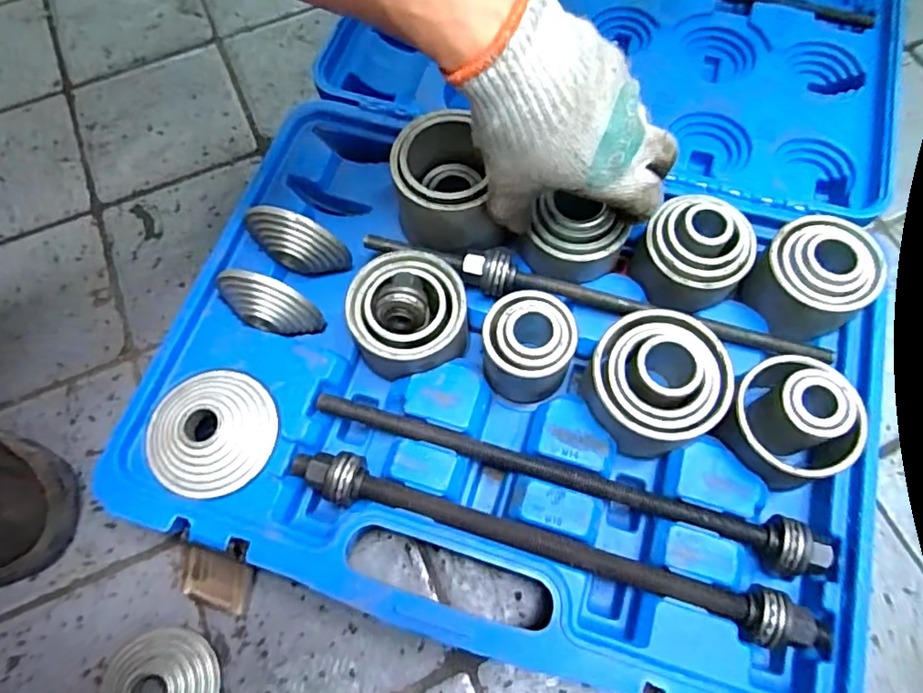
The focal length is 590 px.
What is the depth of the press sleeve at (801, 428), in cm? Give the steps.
Opposite edges: (746, 372), (844, 470)
Actual span: about 8.8 cm
Apparent span = sqrt((844 - 746)^2 + (470 - 372)^2) = 139 px
Depth = focal length * actual span / apparent span = 590 * 8.8 / 139 = 37.4 cm
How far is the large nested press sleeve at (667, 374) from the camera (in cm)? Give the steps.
Opposite edges: (581, 385), (734, 385)
Actual span: about 10.0 cm
Apparent span = 734 - 581 = 153 px
Depth = focal length * actual span / apparent span = 590 * 10.0 / 153 = 38.6 cm
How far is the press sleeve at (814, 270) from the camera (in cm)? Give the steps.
Opposite edges: (768, 328), (873, 237)
Actual span: about 9.7 cm
Apparent span = sqrt((873 - 768)^2 + (328 - 237)^2) = 139 px
Depth = focal length * actual span / apparent span = 590 * 9.7 / 139 = 41.2 cm
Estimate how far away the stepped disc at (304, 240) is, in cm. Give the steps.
Opposite edges: (249, 208), (344, 271)
Actual span: about 8.4 cm
Apparent span = sqrt((344 - 249)^2 + (271 - 208)^2) = 114 px
Depth = focal length * actual span / apparent span = 590 * 8.4 / 114 = 43.5 cm
